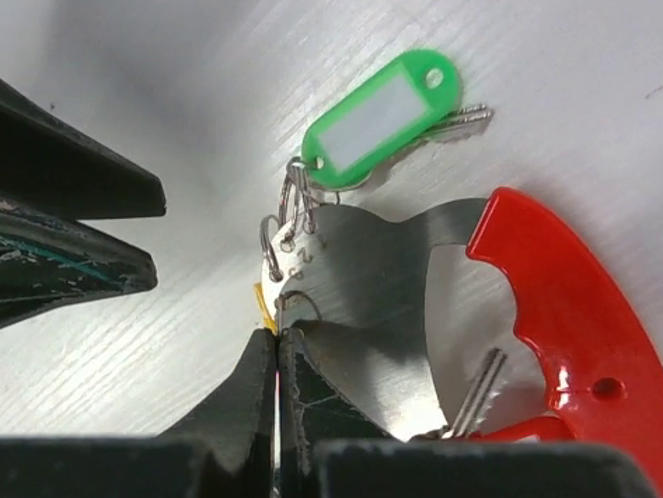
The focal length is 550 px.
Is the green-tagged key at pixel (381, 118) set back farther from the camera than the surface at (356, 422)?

Yes.

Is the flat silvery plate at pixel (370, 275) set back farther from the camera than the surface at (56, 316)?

No.

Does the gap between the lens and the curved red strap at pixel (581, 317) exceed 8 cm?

Yes.

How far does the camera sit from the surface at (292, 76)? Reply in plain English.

The camera sees the surface at (292, 76) at a depth of 17.0 cm.

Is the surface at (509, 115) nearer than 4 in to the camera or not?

No.

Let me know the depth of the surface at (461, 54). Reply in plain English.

The camera is separated from the surface at (461, 54) by 15.3 cm.

